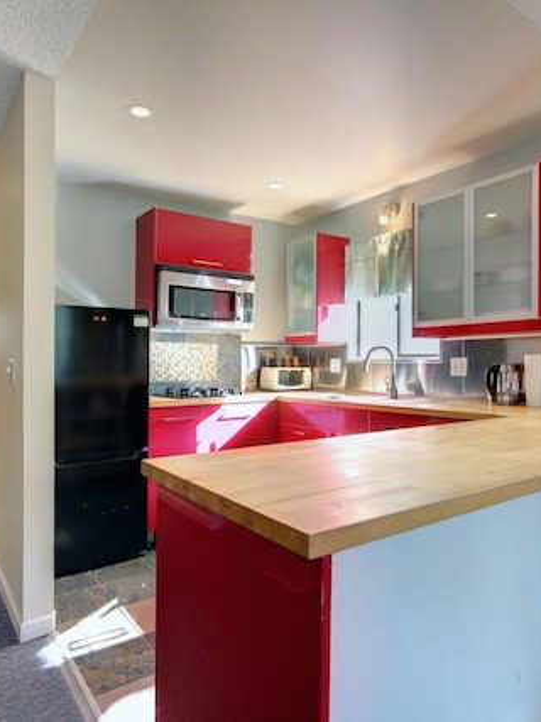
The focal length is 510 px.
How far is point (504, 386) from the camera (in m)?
2.791
